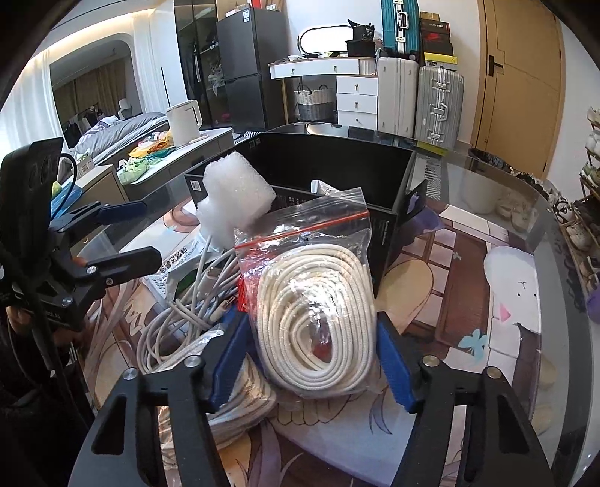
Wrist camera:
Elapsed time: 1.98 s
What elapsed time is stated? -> The stated elapsed time is 1.98 s.
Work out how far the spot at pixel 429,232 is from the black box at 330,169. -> about 123 mm
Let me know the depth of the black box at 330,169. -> about 235 mm
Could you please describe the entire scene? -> In the foreground, a gripper with blue pads is positioned around a clear bag of coiled white cord, with more pale cord, a piece of white foam and an open black box nearby on a table with a cartoon-style printed surface. Another black device is visible at the left edge. The room behind contains a dark refrigerator, a white dressing table, suitcases, a wooden door and shelves of shoes.
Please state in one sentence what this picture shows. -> The picture shows a gripper with blue pads at a clear plastic bag of coiled white cord, above a table with an open black box in a furnished room.
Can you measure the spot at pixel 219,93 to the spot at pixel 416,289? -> about 2862 mm
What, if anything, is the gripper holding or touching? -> The gripper is holding a clear plastic bag containing coiled white cord.
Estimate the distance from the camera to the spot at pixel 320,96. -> about 1644 mm
